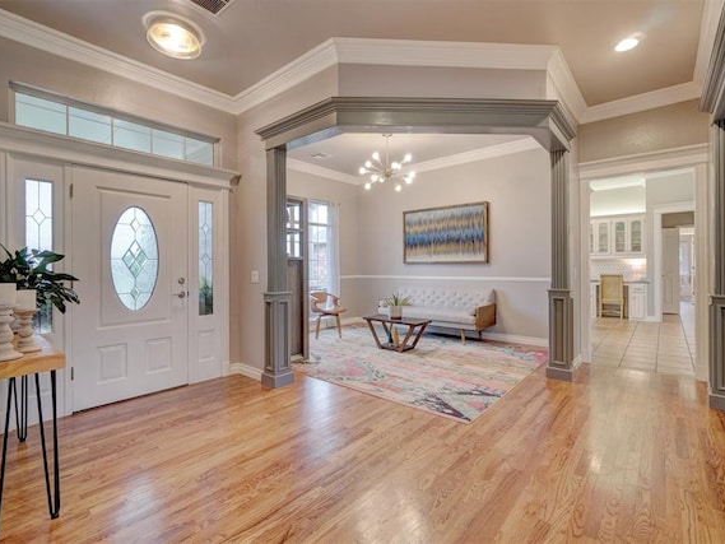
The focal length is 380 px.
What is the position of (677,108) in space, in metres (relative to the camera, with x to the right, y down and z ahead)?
(3.23, -1.67, 3.91)

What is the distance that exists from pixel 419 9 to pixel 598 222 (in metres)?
7.99

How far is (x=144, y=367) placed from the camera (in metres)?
3.54

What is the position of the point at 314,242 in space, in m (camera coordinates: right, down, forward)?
(-0.95, -0.58, 7.48)

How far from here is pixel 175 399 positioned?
3452 mm

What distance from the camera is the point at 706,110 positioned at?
11.4ft

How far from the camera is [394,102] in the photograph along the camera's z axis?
10.3ft

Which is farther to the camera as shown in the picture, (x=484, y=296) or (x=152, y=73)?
(x=484, y=296)

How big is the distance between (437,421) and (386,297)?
469 cm

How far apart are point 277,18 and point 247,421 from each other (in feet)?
10.0

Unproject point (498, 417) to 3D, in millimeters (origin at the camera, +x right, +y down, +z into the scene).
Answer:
(1089, 1161, 3045)

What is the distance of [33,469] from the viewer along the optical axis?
7.51 ft

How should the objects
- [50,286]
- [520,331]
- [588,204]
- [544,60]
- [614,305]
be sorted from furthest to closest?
1. [614,305]
2. [520,331]
3. [588,204]
4. [544,60]
5. [50,286]

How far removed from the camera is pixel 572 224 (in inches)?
168

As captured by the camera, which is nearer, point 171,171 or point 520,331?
point 171,171

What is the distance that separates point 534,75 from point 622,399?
2.93 metres

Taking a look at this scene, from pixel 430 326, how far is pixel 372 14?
4.70 m

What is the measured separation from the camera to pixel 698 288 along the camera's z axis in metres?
3.86

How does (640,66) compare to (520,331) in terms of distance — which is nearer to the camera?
(640,66)

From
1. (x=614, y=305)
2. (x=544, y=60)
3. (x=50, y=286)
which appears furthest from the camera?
(x=614, y=305)

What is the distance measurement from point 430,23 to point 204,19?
1671 mm

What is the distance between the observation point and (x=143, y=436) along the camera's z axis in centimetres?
273

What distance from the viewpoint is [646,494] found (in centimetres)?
202
